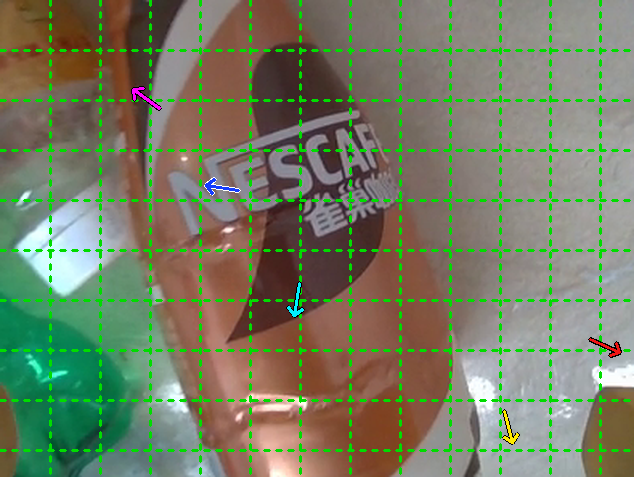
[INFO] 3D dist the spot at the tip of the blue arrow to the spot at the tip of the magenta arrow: 25 millimetres
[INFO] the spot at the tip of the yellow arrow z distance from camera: 173 millimetres
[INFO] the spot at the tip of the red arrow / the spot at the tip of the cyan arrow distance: 93 millimetres
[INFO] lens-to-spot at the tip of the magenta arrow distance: 119 millimetres
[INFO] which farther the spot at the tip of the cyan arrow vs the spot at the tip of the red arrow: the spot at the tip of the red arrow
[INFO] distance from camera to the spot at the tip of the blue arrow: 114 millimetres
